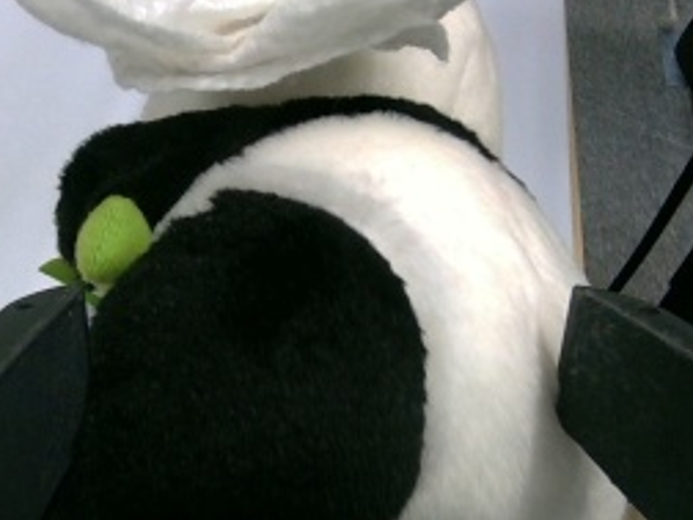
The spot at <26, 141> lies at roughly twenty-seven centimetres from the camera.
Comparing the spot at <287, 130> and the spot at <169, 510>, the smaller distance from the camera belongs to the spot at <169, 510>.
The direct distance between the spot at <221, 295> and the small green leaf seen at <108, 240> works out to three centimetres.
